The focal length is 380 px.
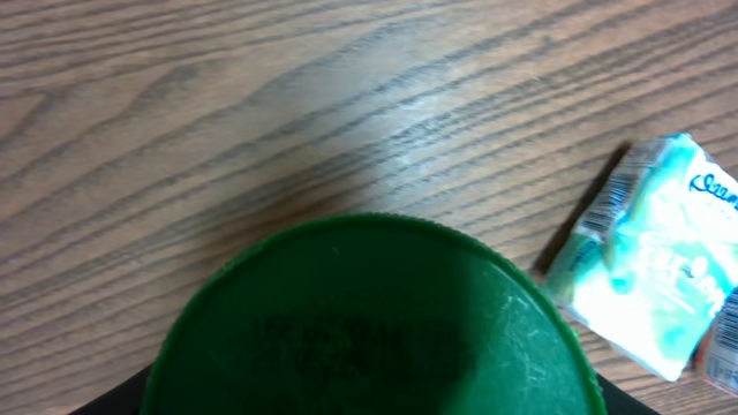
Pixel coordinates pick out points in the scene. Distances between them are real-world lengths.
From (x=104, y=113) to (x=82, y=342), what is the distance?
92mm

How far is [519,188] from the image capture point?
0.155 metres

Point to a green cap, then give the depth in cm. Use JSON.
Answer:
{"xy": [369, 323], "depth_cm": 5.7}

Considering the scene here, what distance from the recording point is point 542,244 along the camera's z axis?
0.515ft

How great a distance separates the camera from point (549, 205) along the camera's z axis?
156 millimetres

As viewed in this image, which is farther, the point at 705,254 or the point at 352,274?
the point at 705,254

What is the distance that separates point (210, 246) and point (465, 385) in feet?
0.402

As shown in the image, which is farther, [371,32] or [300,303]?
[371,32]

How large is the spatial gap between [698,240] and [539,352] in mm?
114

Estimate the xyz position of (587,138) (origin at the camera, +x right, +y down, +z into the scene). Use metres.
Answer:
(0.090, -0.029, 0.155)

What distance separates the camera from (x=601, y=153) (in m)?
0.155

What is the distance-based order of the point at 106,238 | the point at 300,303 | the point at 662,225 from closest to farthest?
the point at 300,303
the point at 662,225
the point at 106,238

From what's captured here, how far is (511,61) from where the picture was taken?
0.150 meters

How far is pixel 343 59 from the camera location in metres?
0.147

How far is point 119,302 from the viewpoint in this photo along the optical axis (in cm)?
14.9

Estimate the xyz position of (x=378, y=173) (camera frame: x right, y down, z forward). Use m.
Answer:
(0.003, -0.014, 0.151)

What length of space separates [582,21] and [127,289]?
0.214 meters

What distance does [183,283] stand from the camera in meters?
0.150
